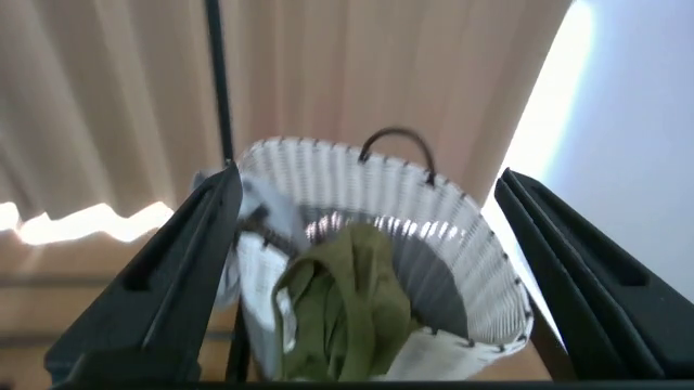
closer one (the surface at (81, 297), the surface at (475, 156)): The surface at (81, 297).
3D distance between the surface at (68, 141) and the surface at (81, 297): 37.8 cm.
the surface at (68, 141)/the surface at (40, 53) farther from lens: The surface at (68, 141).
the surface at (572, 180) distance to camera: 76.0 cm.
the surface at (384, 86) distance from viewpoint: 92.0 cm.
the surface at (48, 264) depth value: 81.4 cm.
